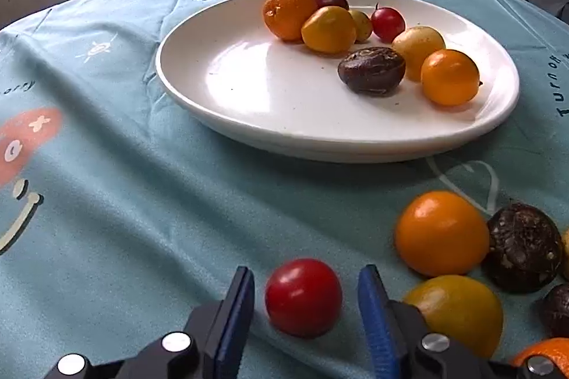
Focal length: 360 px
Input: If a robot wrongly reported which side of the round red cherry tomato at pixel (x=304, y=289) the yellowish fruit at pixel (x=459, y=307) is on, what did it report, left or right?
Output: left
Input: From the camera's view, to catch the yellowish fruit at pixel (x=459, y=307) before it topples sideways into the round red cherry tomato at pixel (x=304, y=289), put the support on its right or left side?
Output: left
